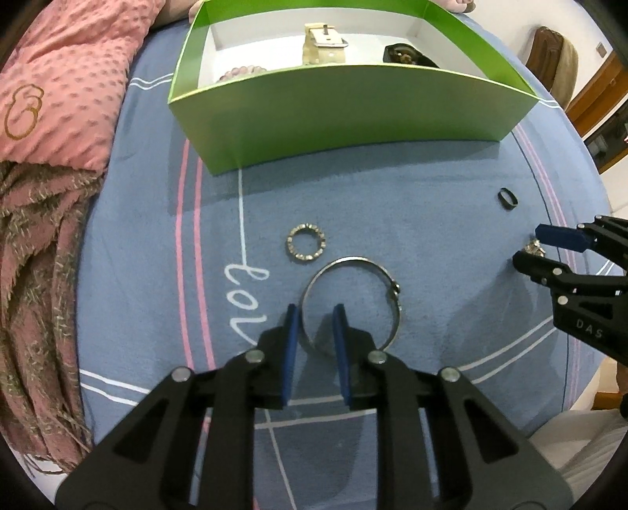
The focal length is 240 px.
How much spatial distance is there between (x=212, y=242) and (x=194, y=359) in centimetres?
7.5

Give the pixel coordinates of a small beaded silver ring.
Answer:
(307, 246)

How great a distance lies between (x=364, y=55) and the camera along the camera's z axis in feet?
0.64

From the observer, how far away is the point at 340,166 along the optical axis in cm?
15.8

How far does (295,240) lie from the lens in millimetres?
145

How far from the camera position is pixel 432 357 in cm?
12.8

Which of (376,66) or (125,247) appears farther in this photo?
(125,247)

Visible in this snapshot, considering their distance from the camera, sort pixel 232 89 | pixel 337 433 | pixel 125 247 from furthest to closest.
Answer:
1. pixel 125 247
2. pixel 337 433
3. pixel 232 89

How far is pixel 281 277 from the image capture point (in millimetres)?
139

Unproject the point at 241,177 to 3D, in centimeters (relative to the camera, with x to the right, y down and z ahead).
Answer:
(-4.9, -5.0, 15.4)

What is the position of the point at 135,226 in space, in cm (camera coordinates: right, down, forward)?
(-13.3, -1.8, 14.3)

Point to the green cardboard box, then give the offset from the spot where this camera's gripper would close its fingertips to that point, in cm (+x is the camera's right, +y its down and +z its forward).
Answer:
(353, 114), offset (2.4, -11.7, -0.3)

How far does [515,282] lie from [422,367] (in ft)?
0.35

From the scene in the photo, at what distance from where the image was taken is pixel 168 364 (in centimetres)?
12.1

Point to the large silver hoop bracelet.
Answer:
(388,288)

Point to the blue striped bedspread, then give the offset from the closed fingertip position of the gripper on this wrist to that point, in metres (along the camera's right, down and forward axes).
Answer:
(392, 204), offset (0.053, -0.066, 0.022)

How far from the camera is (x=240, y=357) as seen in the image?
0.253ft

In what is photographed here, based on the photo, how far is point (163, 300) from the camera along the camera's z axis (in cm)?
13.1

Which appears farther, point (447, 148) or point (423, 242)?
point (447, 148)

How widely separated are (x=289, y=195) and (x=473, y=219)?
13.7 cm

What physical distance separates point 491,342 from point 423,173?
13.7 centimetres
